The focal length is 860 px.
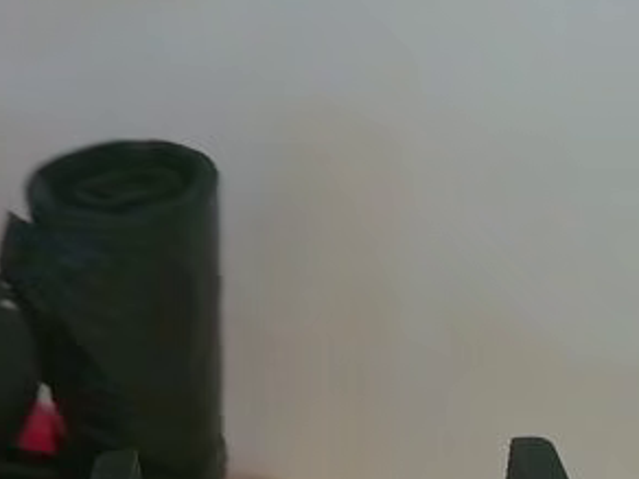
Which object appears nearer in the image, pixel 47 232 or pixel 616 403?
pixel 47 232

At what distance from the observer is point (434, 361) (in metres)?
0.36

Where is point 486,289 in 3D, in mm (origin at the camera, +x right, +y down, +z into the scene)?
(64, 20, 331)

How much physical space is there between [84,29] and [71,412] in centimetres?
17.7

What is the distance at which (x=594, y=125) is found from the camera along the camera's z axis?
11.34 inches

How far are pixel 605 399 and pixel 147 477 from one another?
19.0 centimetres

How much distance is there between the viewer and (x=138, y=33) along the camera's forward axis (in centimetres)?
33.3

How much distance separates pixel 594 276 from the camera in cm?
31.3

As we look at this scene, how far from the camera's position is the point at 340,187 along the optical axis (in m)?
0.33

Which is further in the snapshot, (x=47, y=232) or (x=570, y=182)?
(x=570, y=182)

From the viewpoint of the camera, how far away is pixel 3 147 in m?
0.39

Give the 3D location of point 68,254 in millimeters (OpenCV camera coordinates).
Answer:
(-56, 4, 191)

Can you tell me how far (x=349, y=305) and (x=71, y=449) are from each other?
156 millimetres

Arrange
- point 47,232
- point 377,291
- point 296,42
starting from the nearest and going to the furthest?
point 47,232, point 296,42, point 377,291

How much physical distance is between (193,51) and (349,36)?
0.06m

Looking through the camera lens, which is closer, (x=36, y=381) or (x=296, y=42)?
(x=36, y=381)

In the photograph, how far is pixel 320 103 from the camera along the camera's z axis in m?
0.32

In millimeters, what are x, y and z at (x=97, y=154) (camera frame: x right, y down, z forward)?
(-55, -21, 212)

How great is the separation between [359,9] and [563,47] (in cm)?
6.8

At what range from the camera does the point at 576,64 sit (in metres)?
0.28

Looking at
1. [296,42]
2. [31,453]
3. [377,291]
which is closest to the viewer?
[31,453]

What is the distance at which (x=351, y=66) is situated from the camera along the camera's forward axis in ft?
1.01

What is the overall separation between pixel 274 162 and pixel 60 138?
101 millimetres
